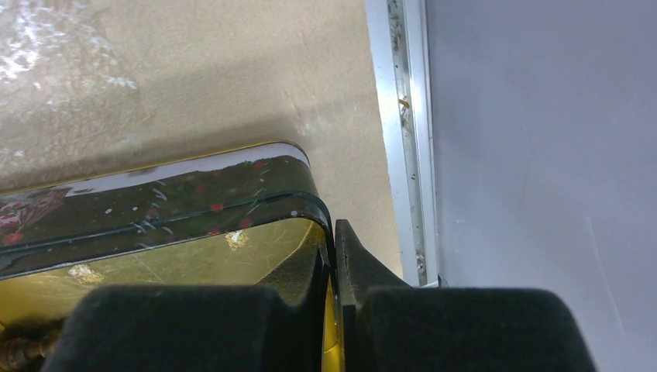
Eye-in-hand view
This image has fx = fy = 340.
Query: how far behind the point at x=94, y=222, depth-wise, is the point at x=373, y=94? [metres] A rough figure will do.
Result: It's 0.05 meters farther away.
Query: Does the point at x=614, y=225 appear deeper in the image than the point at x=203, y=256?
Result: no
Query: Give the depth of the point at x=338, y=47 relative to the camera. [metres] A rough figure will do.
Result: I'd estimate 0.16 meters.
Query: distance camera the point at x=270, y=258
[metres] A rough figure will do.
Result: Estimated at 0.17 meters.
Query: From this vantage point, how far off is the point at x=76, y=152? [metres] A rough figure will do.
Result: The point at x=76, y=152 sits about 0.15 meters away.
